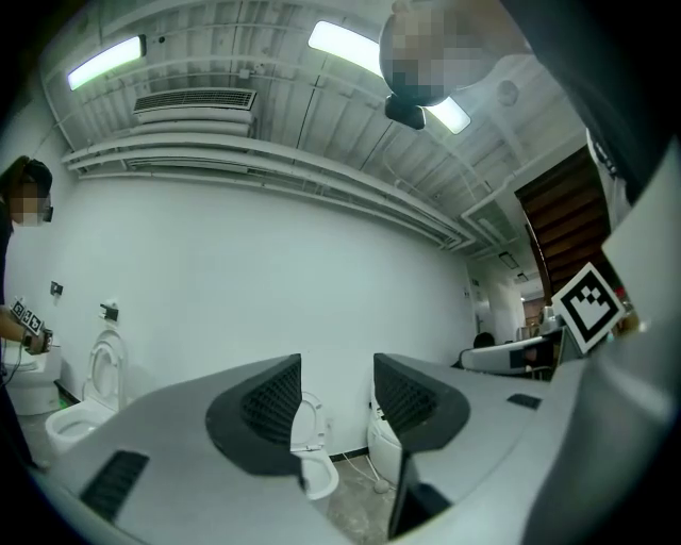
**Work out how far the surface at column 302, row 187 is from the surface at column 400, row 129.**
117 cm

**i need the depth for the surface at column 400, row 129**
119 cm

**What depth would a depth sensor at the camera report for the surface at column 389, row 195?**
168 cm

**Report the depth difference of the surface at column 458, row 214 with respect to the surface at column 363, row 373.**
80 cm

